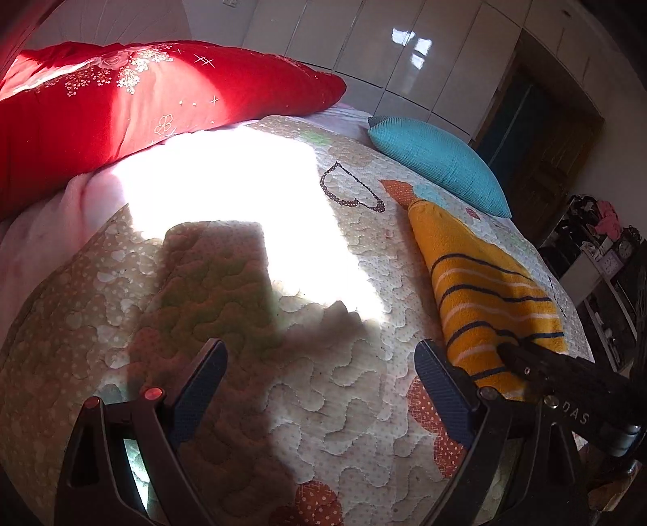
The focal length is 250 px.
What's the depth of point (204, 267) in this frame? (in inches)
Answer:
6.8
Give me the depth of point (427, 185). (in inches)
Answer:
18.8
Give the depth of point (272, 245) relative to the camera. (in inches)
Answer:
8.5
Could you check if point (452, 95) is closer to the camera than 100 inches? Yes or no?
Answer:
Yes.
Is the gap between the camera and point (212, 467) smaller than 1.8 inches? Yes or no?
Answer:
No.
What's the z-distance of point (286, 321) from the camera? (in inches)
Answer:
6.6
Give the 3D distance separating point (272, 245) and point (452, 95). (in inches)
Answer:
85.7
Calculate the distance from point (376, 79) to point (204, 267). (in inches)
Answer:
81.4
